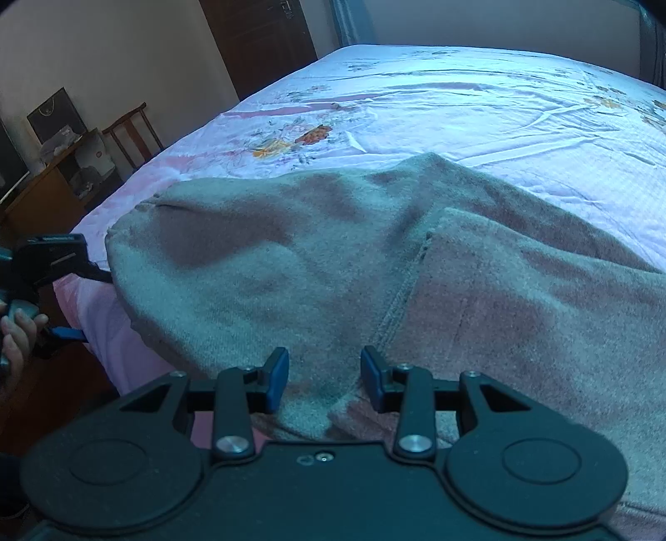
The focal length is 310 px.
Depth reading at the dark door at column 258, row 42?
1671 millimetres.

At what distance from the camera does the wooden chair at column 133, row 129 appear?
1567 millimetres.

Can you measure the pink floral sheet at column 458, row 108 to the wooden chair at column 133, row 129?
2012 millimetres.

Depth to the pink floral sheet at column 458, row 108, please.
380 millimetres.

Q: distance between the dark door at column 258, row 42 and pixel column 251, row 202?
2177 millimetres.

